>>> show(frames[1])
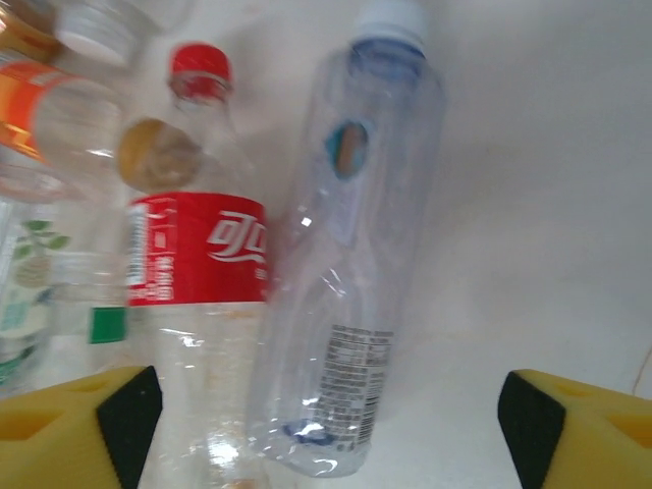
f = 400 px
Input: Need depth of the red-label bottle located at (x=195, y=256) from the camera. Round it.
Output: 16 cm
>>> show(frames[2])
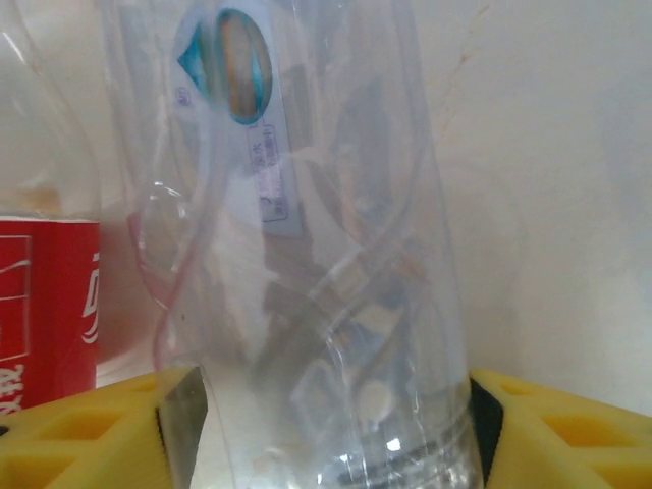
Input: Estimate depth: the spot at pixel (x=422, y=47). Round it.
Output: 10 cm
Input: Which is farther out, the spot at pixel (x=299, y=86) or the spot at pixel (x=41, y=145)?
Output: The spot at pixel (x=41, y=145)
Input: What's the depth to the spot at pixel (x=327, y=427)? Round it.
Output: 9 cm
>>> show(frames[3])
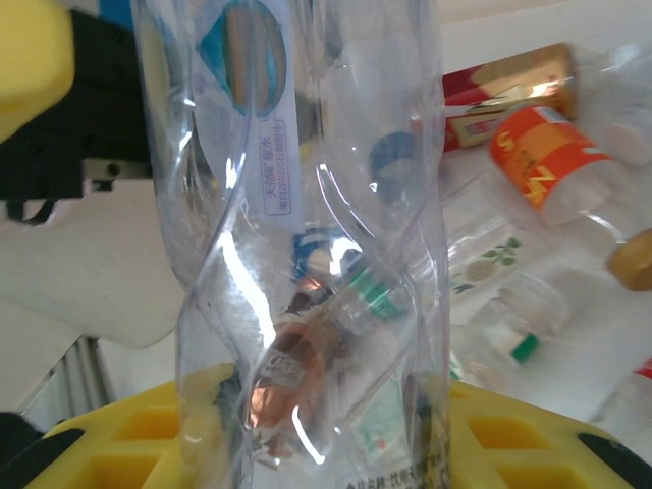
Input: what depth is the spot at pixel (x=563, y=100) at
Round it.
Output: 33 cm
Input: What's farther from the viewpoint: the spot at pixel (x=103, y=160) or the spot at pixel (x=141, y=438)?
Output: The spot at pixel (x=103, y=160)
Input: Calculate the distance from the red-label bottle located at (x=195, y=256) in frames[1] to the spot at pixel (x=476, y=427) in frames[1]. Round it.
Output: 13 cm
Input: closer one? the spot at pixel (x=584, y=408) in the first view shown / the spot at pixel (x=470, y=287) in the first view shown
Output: The spot at pixel (x=584, y=408) in the first view shown
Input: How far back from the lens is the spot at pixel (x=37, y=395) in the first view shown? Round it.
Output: 8 cm
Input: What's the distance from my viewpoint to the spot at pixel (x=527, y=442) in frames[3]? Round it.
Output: 6 cm
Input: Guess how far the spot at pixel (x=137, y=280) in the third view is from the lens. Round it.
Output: 47 cm
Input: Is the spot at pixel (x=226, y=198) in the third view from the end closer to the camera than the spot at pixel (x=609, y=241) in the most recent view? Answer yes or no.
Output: Yes
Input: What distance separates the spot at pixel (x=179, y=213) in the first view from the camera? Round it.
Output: 16 cm
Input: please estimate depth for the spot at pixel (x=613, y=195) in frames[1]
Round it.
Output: 15 cm
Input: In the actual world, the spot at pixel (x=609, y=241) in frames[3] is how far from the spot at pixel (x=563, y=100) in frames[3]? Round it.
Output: 13 cm
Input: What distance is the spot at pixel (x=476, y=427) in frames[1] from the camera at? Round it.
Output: 16 cm
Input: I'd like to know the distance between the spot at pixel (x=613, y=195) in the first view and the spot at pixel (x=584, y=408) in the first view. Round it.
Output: 12 cm
